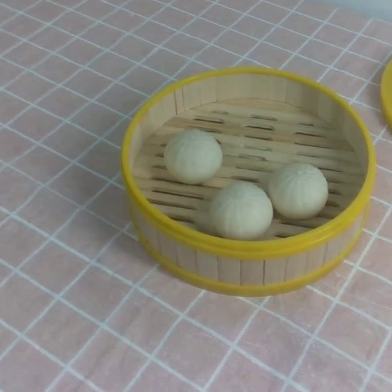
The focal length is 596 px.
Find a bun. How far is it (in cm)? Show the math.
Pixel: (241, 211)
Opposite edges: (209, 206), (273, 215)
Size in the image = sqrt((273 - 209)^2 + (215 - 206)^2) = 65 px
Real size: about 5.1 cm
Distance from the camera = focal length * real size / size in the image = 596 * 5.1 / 65 = 46.8 cm
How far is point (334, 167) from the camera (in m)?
0.537
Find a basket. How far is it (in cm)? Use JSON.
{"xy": [247, 245], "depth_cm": 44.5}
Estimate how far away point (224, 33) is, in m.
0.766
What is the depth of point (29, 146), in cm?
62.8
